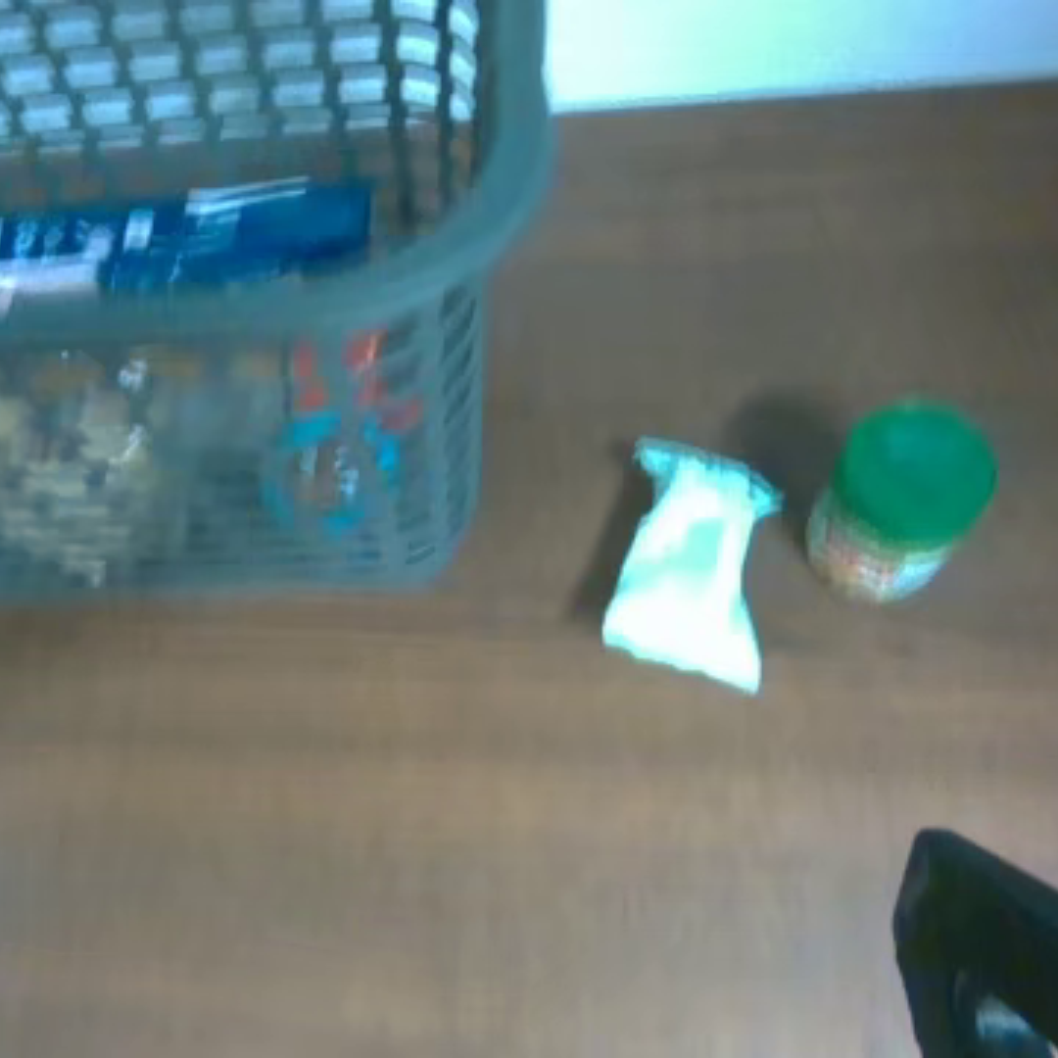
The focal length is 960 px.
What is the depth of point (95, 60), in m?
0.499
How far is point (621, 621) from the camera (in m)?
0.461
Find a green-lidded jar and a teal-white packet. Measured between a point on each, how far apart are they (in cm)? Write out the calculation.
Green-lidded jar: pixel (900, 504), depth: about 42.1 cm
Teal-white packet: pixel (680, 627), depth: about 45.7 cm
Offset across the image: about 10.6 cm
Depth offset = 45.7 - 42.1 = 3.6 cm
Straight-line distance = sqrt(offset across the image^2 + depth offset^2) = sqrt(10.6^2 + 3.6^2) = 11.2 cm
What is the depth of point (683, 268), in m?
0.609
